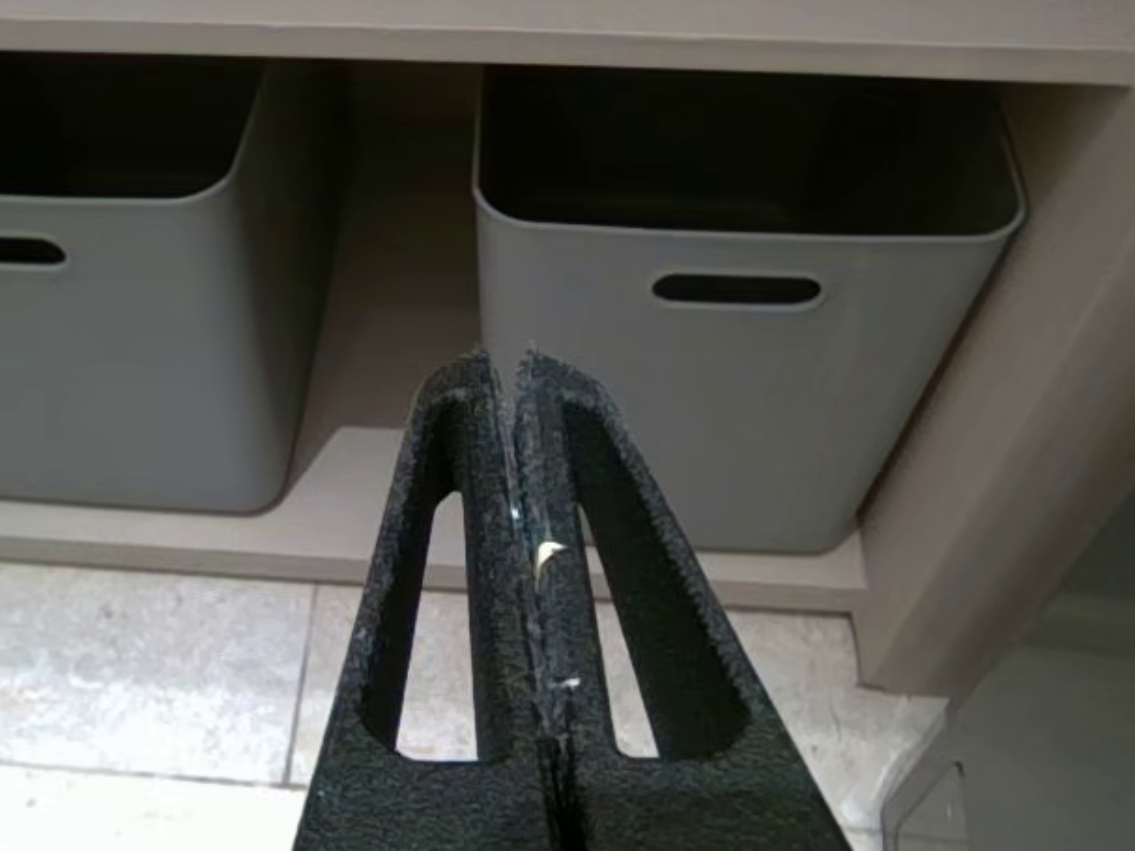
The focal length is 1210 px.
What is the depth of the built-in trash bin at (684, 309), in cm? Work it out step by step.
Real size ≈ 23.1 cm
Endpoints: (480, 301), (960, 321)
Apparent size = √((960 − 480)² + (321 − 301)²) = 480 px
Depth = focal length × real size / apparent size = 1210 × 23.1 / 480 = 58.2 cm
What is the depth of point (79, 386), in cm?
69.8
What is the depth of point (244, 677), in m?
0.787
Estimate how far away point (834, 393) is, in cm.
63.2
